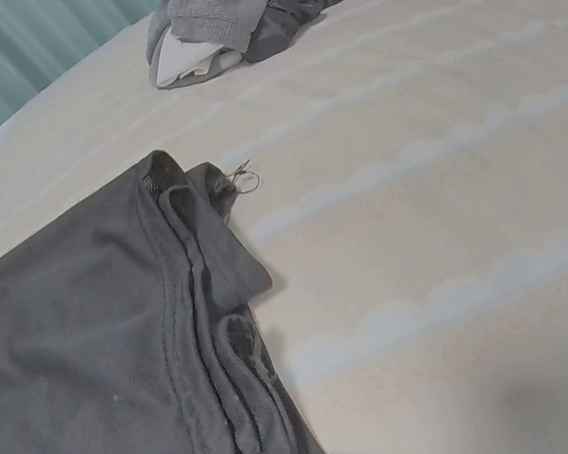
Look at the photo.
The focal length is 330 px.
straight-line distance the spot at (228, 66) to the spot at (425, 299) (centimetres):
30
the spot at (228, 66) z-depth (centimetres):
34
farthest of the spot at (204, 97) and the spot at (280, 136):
spot at (204, 97)
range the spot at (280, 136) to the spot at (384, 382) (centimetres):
16
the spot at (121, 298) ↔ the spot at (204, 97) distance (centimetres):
23
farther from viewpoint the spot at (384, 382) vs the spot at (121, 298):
spot at (121, 298)
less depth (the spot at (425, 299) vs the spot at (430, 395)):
spot at (430, 395)
